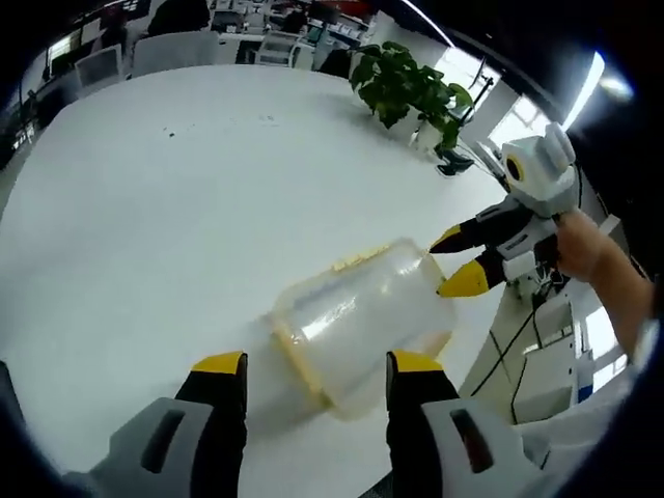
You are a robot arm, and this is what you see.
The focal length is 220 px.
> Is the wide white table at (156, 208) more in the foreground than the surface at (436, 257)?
Yes
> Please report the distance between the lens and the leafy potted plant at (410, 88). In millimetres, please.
428mm
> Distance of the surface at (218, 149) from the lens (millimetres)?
294mm
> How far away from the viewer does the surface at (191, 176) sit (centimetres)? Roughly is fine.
25cm
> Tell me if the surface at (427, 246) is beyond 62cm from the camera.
No
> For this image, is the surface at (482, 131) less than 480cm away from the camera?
Yes
